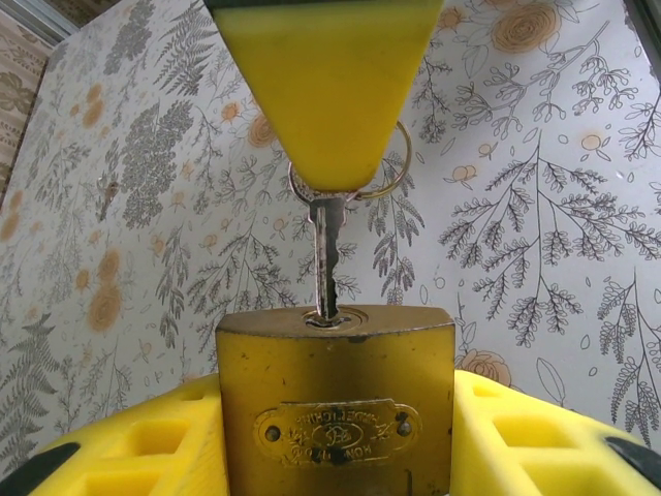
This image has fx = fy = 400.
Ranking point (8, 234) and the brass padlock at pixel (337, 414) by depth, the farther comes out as point (8, 234).
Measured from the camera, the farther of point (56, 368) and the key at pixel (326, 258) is point (56, 368).
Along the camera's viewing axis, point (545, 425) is 68 mm out.
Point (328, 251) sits 84 mm from the camera.
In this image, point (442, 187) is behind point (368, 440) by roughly 171 mm.
